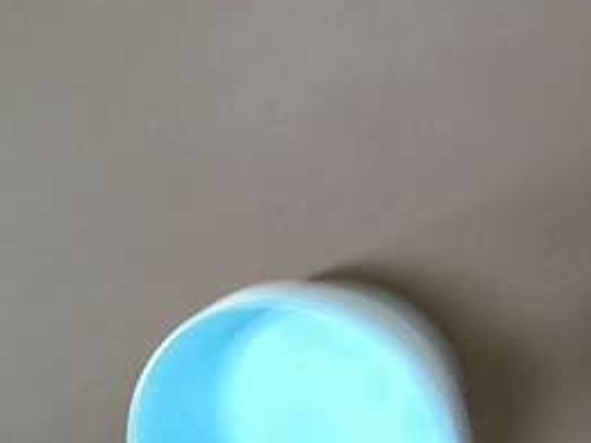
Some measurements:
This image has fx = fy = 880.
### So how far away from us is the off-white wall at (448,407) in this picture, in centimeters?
About 30.2 cm.

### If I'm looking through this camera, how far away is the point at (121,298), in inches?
About 15.3 in.

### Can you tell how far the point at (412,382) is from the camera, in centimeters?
About 31.4 cm.

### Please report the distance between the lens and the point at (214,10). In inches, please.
About 13.7 in.

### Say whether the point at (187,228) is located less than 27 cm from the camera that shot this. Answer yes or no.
No.

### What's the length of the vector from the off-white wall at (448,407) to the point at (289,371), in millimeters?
About 67 mm.

